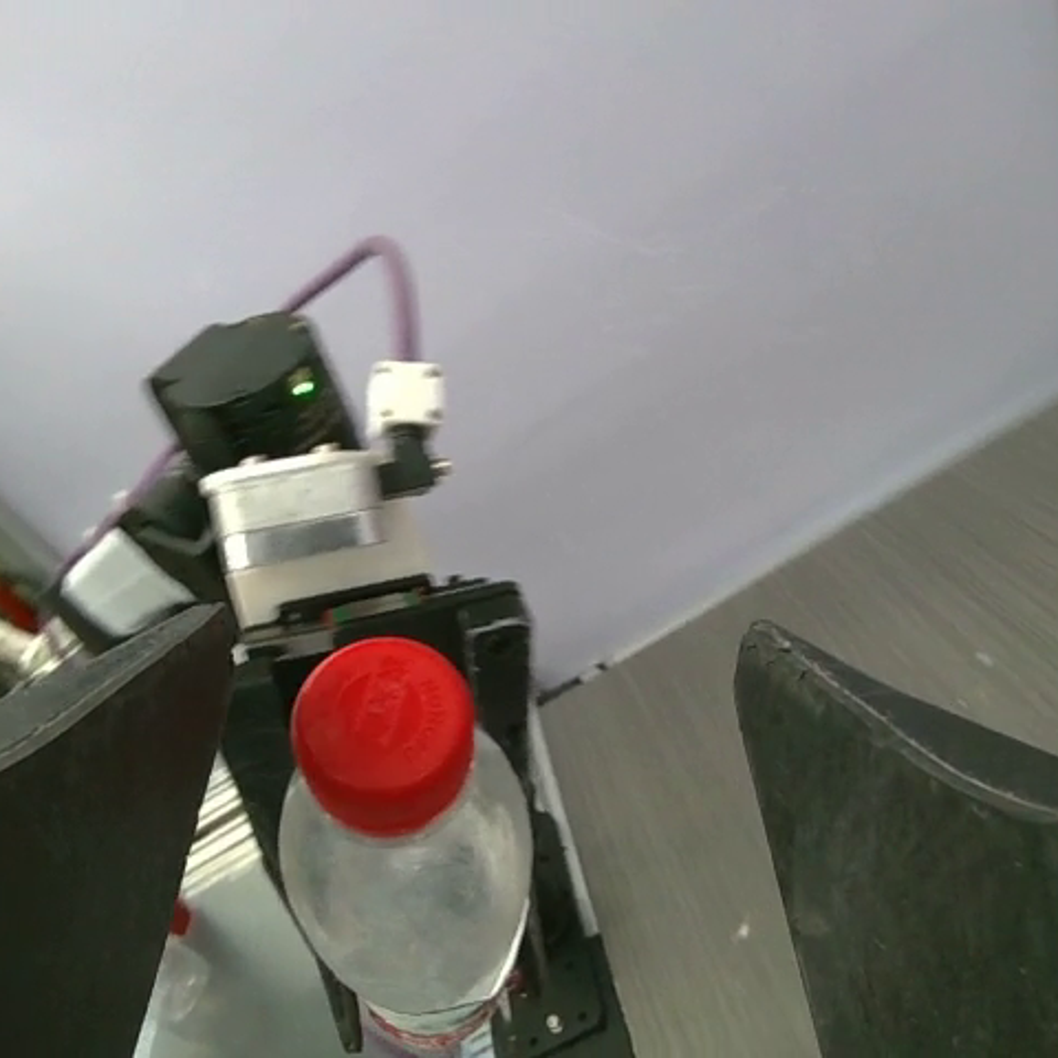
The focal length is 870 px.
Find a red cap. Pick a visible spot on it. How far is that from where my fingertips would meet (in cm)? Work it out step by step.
Where the fingertips would meet: at (478, 632), depth ≈ 14.9 cm
Red cap: at (386, 717), depth ≈ 14.4 cm
Ahead = object depth − fingertip depth = 14.4 − 14.9 = -0.5 cm
Right of the fingertips ≈ -1.5 cm
Down from the fingertips ≈ 1.4 cm
Distance = √(ahead² + right² + down²) = √((-0.5)² + (-1.5)² + 1.4²) = 2.1 cm
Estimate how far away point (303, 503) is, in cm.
22.1
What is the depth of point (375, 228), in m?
0.715
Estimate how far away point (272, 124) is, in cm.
66.9
